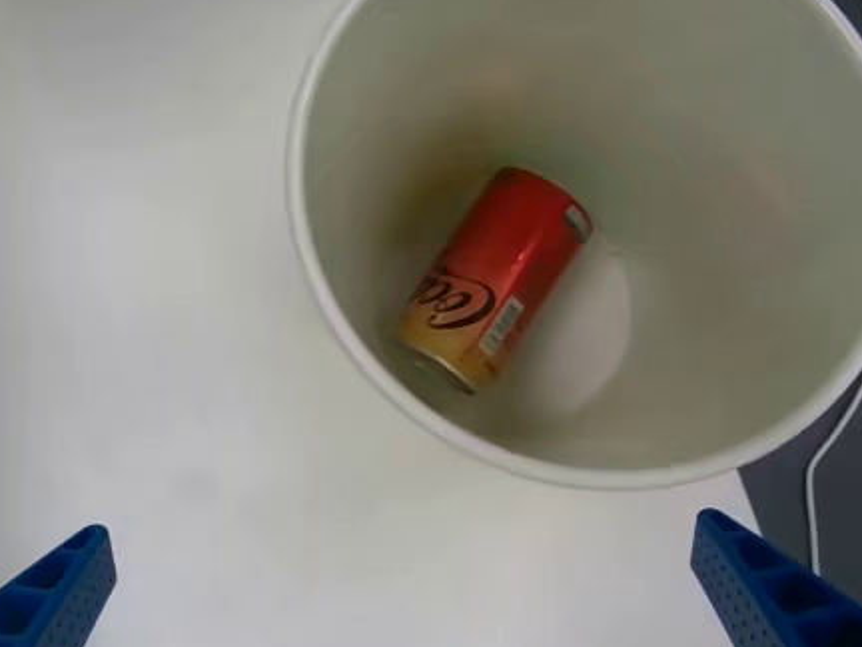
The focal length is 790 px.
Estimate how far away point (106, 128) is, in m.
0.508
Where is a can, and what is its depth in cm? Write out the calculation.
Position in the image: (497, 304)
Opposite edges: (435, 364), (555, 185)
Span in pixels = √((555 - 435)² + (364 - 185)²) = 216 px
True span ≈ 12.2 cm
Distance from the camera = focal length × true span / span in pixels = 790 × 12.2 / 216 = 44.6 cm
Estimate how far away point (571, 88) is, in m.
0.389
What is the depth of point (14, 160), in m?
0.500
